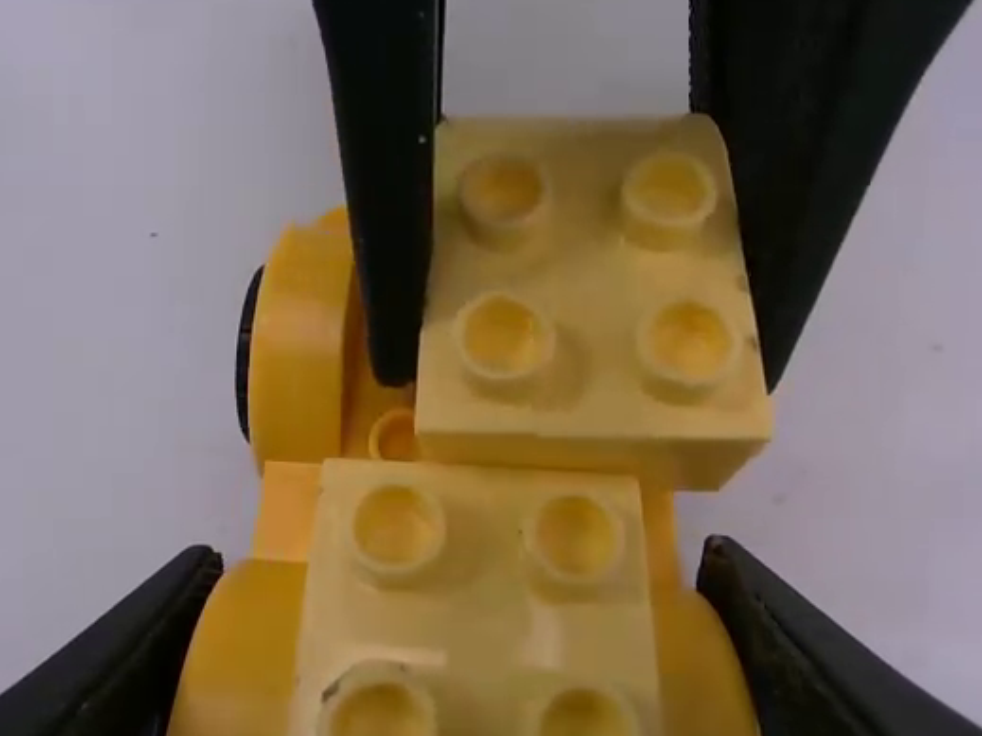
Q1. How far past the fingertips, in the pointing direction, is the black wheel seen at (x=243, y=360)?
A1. 0.8 centimetres.

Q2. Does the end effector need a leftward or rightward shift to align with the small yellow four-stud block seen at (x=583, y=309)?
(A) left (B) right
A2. (B) right

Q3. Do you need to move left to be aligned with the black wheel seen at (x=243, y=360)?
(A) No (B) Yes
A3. (B) Yes

